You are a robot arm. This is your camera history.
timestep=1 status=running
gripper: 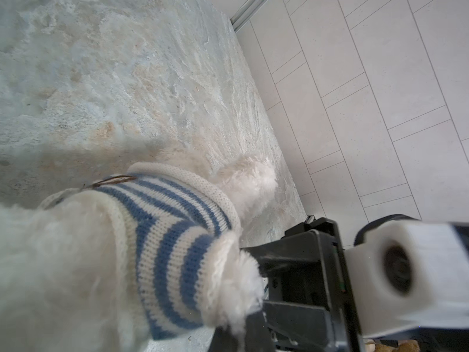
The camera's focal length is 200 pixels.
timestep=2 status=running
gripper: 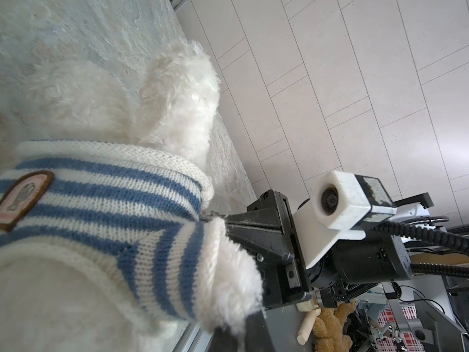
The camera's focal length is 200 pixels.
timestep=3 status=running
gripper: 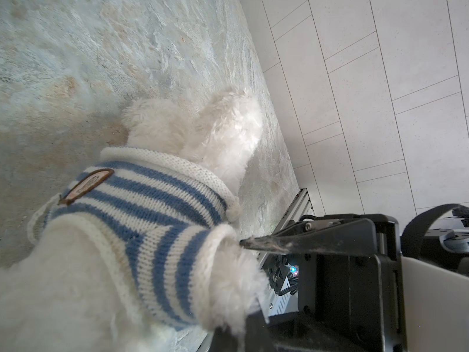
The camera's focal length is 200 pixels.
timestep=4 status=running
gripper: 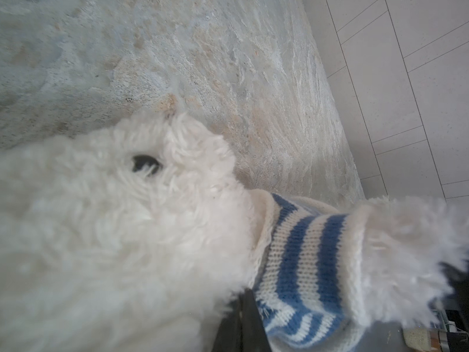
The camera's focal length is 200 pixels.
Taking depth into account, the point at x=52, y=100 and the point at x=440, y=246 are 24.6cm apart.
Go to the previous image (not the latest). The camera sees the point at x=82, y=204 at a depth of 11.2cm.
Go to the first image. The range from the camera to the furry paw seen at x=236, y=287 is 7.3cm.
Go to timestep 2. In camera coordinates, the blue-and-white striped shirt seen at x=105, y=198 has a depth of 10.6cm.
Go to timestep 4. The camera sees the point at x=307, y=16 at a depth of 65.8cm.
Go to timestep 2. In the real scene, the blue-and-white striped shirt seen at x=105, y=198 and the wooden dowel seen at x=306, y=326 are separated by 76.3cm, point to point.
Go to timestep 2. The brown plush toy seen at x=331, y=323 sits 67.9cm from the camera.
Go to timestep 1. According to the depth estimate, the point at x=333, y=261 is 13.1cm from the camera.
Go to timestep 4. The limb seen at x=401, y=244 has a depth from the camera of 6.8cm.
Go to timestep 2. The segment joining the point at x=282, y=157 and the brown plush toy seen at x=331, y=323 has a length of 59.2cm.
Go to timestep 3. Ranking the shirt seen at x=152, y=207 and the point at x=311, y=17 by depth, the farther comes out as the point at x=311, y=17.
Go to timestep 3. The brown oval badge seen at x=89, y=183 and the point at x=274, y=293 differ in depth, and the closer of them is the brown oval badge seen at x=89, y=183.
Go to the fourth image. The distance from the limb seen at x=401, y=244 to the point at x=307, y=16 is 79.6cm.
